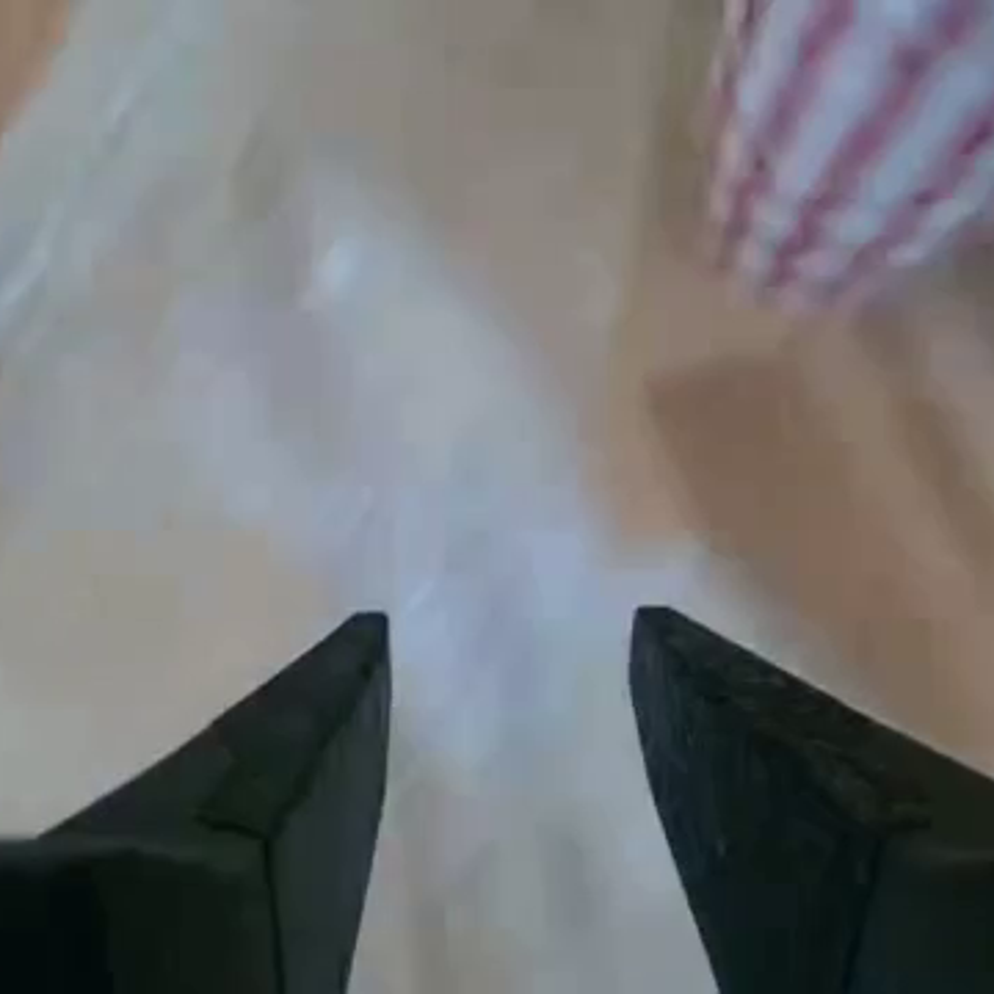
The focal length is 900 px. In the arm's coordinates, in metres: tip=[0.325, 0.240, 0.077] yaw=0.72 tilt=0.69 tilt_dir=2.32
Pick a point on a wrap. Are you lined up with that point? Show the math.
Wrap: pixel (393, 415)
Where the gripper would land if it went straight down: (501, 720)
Gap right in the image ≈ -0.025 m
Gap up in the image ≈ 0.071 m
Image right, in the arm's axes = (cos(yaw), sin(yaw)) = (cos(0.72), sin(0.72)) = (0.752, 0.659)
Image up, in the arm's axes = (-sin(yaw), cos(yaw)) = (-0.659, 0.752)
Move = gap right * image right + gap up * image up = -0.025 * (0.752, 0.659) + 0.071 * (-0.659, 0.752) = (-0.066, 0.037) m
Target = tip + move = (0.325, 0.240) + (-0.066, 0.037) = (0.259, 0.277) m
Length of the move = sqrt((-0.066)^2 + 0.037^2) = 0.076 m
Lined up (within 0.02 m)? 0.076 >= 0.02, so no
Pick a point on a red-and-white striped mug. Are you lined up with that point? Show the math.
Red-and-white striped mug: pixel (942, 111)
Where the gripper would land if it went straight down: (501, 720)
Gap right in the image ≈ 0.077 m
Gap up in the image ≈ 0.098 m
Image right, in the arm's axes = (cos(yaw), sin(yaw)) = (cos(0.72), sin(0.72)) = (0.752, 0.659)
Image up, in the arm's axes = (-sin(yaw), cos(yaw)) = (-0.659, 0.752)
Move = gap right * image right + gap up * image up = 0.077 * (0.752, 0.659) + 0.098 * (-0.659, 0.752) = (-0.007, 0.124) m
Target = tip + move = (0.325, 0.240) + (-0.007, 0.124) = (0.318, 0.364) m
Length of the move = sqrt((-0.007)^2 + 0.124^2) = 0.124 m
Lined up (within 0.02 m)? 0.124 >= 0.02, so no
